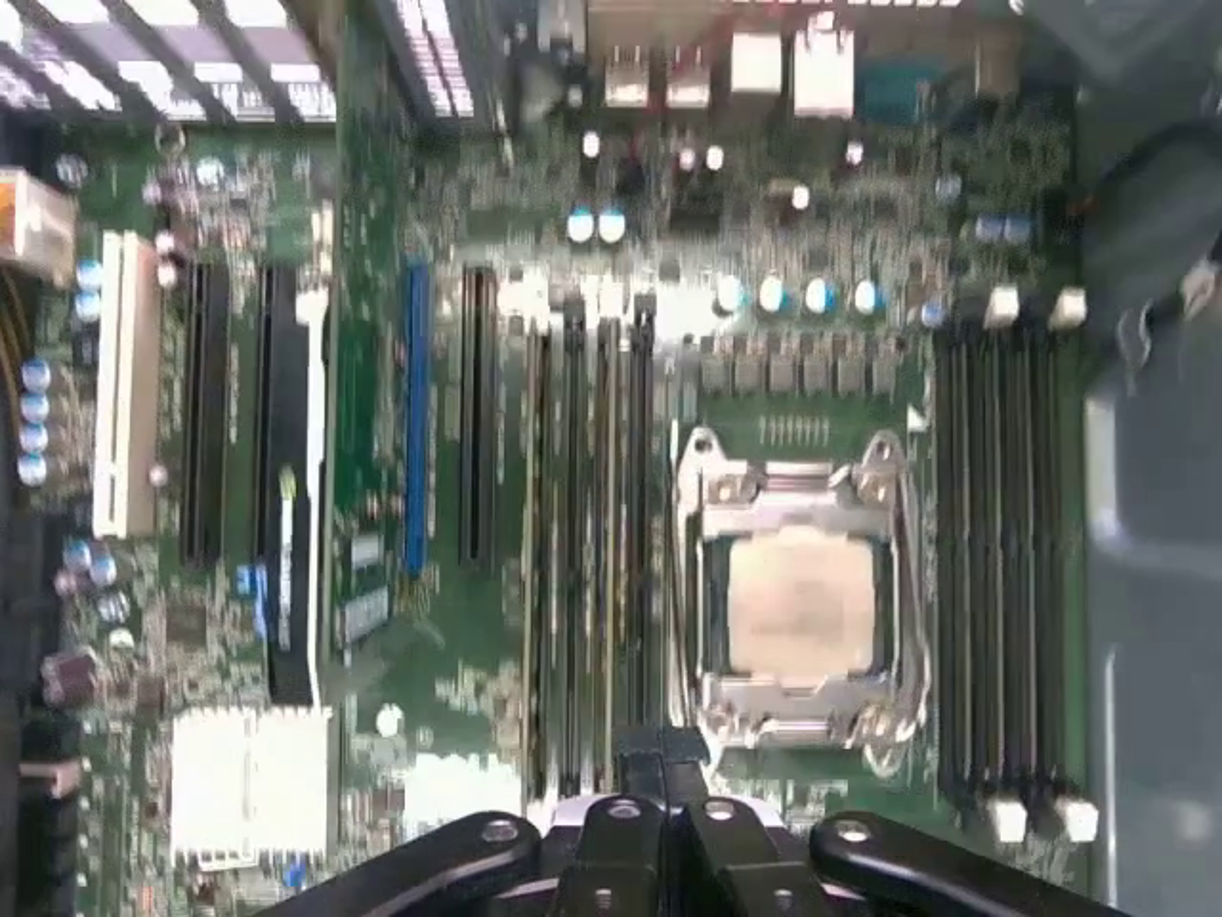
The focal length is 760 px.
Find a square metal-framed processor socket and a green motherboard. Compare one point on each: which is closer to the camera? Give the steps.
Square metal-framed processor socket: at (797, 608), depth ~ 22.2 cm
Green motherboard: at (365, 575), depth ~ 17.9 cm
Compare the depths: 17.9 < 22.2
Closer to the camera: green motherboard
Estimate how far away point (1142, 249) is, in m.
0.210
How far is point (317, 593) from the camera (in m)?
0.158
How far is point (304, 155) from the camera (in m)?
0.232
